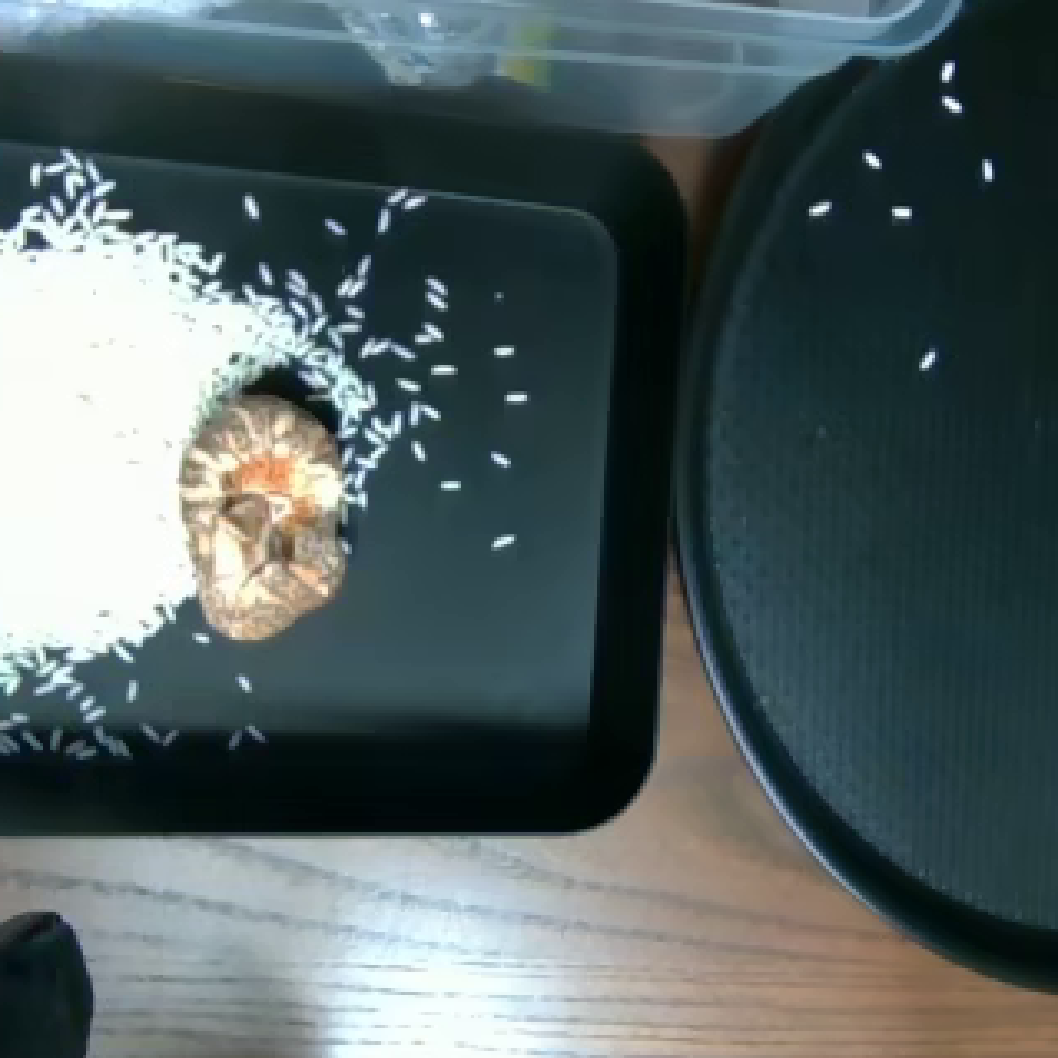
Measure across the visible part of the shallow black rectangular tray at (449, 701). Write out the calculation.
Real size ≈ 19.4 cm
Opposite edges: (104, 74), (104, 830)
Apparent size = 830 - 74 = 756 px
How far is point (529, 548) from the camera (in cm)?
32.3
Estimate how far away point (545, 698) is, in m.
0.329
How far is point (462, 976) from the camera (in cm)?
33.2
